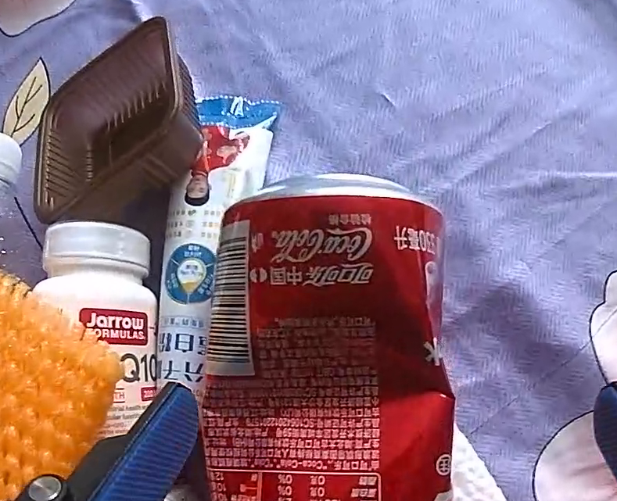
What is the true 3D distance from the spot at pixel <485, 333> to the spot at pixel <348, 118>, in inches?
Just about 3.9 inches.
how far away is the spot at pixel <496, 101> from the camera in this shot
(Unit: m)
The depth is 0.183 metres.
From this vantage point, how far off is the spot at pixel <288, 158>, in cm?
The spot at pixel <288, 158> sits about 18.5 centimetres away.
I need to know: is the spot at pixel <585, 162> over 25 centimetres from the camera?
no
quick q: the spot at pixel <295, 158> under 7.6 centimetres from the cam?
no
